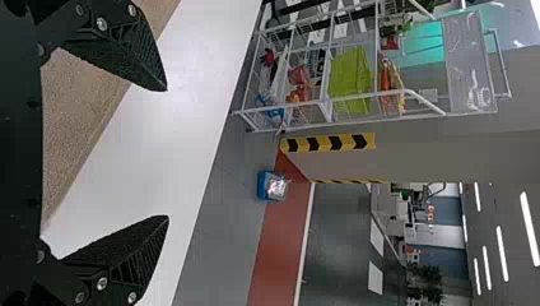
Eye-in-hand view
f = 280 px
What's the depth to pixel (201, 130) in meters? Roughly is fine.

The camera is 0.5 meters from pixel (201, 130).

Identify whichever of pixel (153, 279) and pixel (222, 70) lies farther from the camera.

That would be pixel (222, 70).

For this image, determine the depth of pixel (442, 54). Give it in meters. Roughly is fine.

It's roughly 2.1 meters from the lens.

Give me the depth of pixel (443, 203). Give it in meters. Roughly is fine.

Roughly 11.8 meters.

Please tell me the depth of pixel (522, 263) as seen from the camera. Give it in meters. Roughly is fine.

5.4 meters, roughly.

What's the distance to pixel (252, 88) from the camera position in meters? Roughly is fine.

About 2.0 meters.

